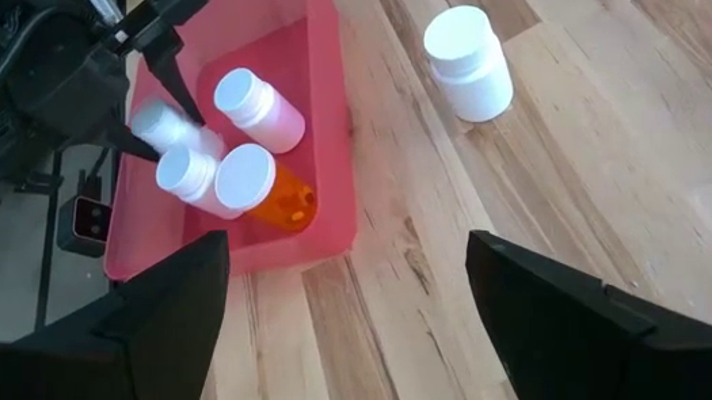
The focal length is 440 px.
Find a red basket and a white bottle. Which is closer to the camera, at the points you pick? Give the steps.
Red basket: pixel (265, 29), depth ≈ 43.1 cm
White bottle: pixel (460, 41), depth ≈ 23.7 cm
Compare the depths: 23.7 < 43.1
Closer: white bottle
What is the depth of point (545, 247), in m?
0.24
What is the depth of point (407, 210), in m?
0.29
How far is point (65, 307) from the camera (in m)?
1.86
